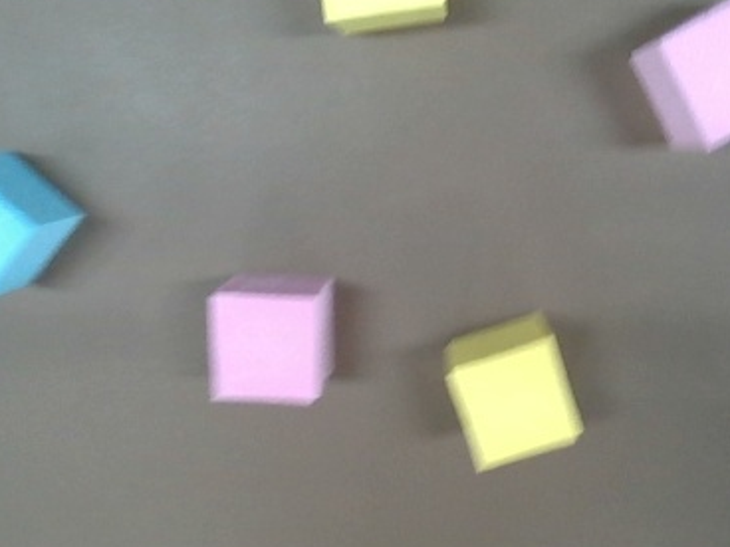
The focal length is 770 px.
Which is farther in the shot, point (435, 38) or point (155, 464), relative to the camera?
point (155, 464)

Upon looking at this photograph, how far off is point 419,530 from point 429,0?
337 mm

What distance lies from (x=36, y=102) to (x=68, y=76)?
0.086ft

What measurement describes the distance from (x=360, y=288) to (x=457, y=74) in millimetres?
142

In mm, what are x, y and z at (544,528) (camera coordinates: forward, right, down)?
(508, 123, 174)

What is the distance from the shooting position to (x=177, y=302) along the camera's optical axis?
50.4cm

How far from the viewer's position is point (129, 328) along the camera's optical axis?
0.511m

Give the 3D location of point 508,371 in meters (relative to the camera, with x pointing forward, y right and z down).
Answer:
(0.427, 0.081, 0.055)

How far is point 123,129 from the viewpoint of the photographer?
1.594 feet

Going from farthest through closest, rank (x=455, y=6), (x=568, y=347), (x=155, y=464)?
(x=155, y=464) → (x=568, y=347) → (x=455, y=6)

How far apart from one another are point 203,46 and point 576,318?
28.0 cm

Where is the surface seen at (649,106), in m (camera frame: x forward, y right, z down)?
(0.449, 0.168, -0.098)

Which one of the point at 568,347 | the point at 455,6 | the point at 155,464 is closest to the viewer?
the point at 455,6

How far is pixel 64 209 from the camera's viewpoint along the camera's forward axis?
0.484 m

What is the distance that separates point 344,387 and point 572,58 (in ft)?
0.809

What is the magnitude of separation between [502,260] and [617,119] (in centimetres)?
10.7

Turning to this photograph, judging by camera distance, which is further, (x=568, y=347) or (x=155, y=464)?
(x=155, y=464)

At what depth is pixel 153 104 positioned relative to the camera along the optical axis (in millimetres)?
481

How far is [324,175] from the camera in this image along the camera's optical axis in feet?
1.569

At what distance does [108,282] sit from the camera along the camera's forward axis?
50.6 centimetres

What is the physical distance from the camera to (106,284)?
50.7 cm

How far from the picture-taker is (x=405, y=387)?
498 mm
